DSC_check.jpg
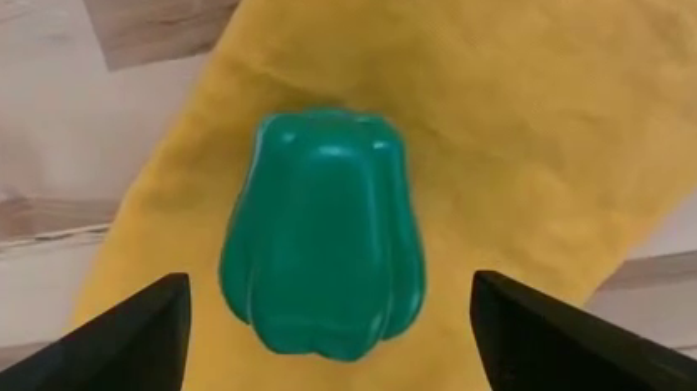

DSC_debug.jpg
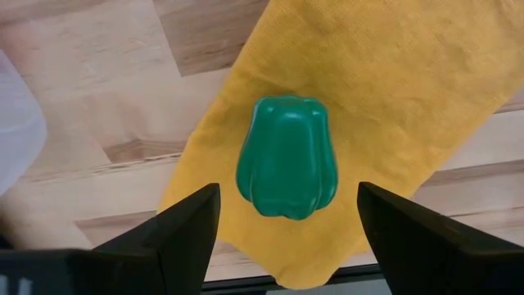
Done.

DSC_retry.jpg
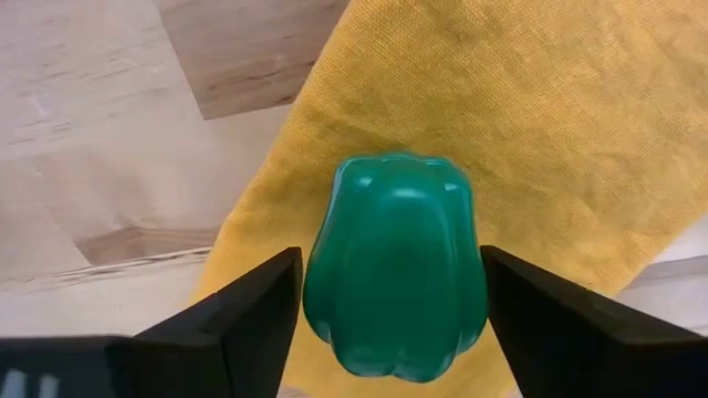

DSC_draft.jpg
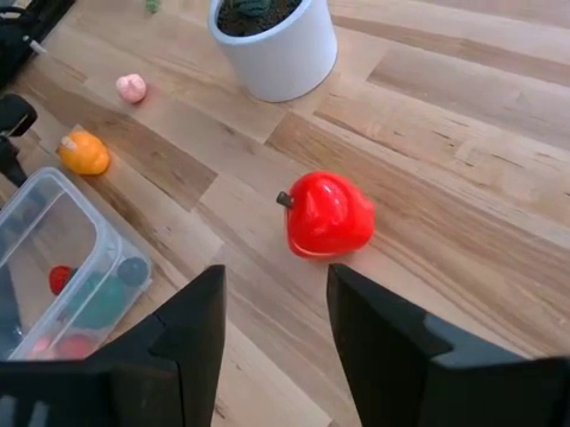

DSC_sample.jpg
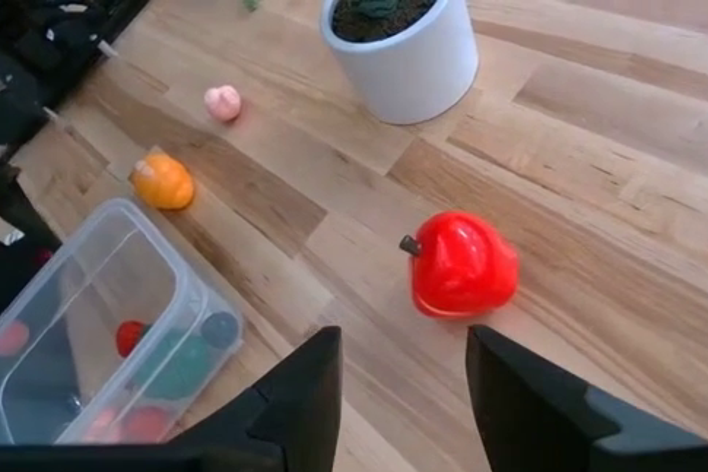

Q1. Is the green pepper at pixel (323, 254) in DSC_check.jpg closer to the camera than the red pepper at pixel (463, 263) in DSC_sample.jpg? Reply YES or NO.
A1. YES

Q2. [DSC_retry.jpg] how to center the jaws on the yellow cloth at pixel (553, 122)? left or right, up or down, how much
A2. right by 3.9 centimetres and up by 4.2 centimetres

